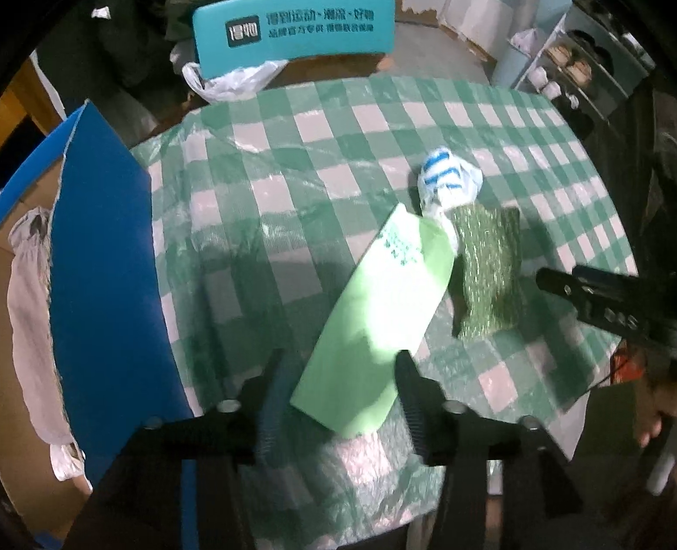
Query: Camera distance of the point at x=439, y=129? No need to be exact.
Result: 10 inches
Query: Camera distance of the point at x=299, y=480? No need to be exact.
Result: 5 inches
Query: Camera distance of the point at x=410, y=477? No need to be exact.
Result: 6 inches
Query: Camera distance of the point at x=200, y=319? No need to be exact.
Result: 6 inches
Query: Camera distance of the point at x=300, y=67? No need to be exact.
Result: 14 inches
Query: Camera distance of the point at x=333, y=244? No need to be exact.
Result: 8 inches
